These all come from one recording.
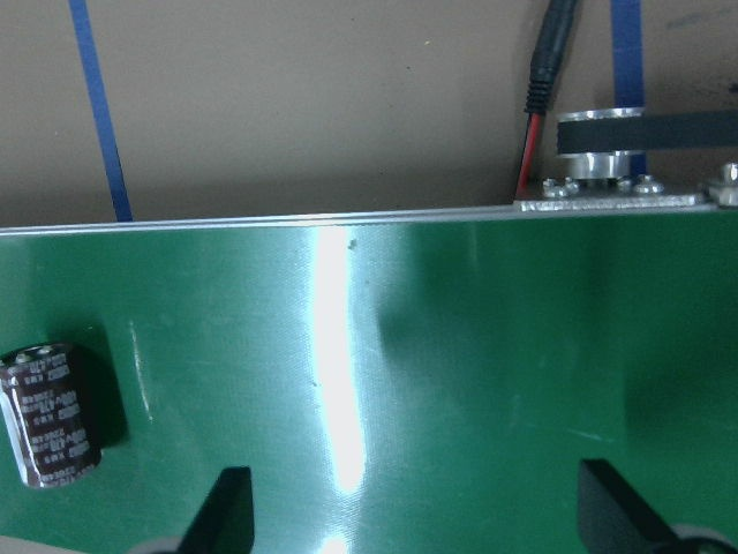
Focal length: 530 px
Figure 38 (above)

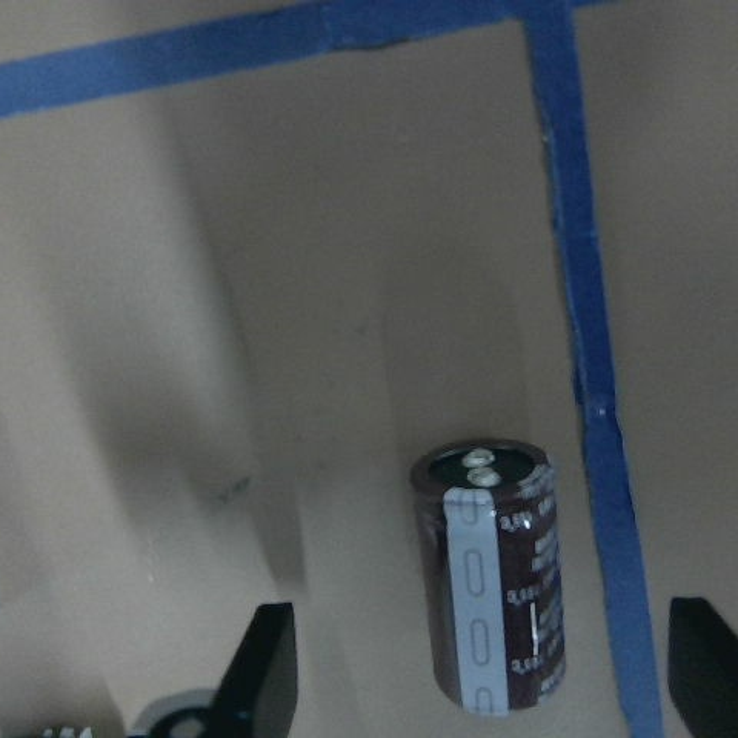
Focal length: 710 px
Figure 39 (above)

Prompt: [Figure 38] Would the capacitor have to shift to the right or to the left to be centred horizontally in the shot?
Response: right

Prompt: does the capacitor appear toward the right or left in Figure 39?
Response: right

